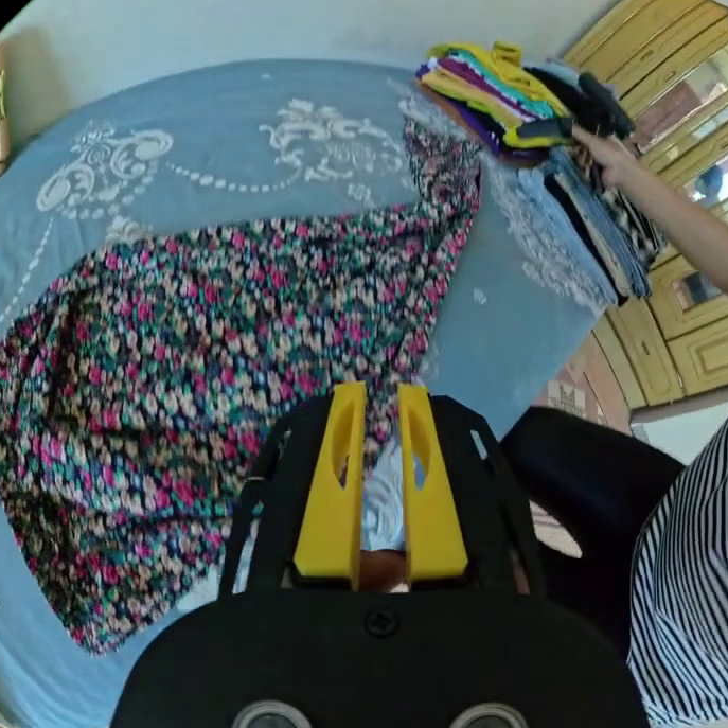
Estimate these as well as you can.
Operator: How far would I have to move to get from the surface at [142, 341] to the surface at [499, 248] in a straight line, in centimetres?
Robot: Approximately 53.6 cm.
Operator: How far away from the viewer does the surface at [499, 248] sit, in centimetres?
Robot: It's roughly 47.0 cm from the lens.
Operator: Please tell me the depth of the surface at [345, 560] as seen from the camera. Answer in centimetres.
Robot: Looks like 5.9 cm.
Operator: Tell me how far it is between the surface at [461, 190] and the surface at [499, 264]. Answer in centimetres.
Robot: Roughly 16.7 cm in a straight line.
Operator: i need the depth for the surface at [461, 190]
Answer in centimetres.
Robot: It's roughly 48.6 cm from the lens.
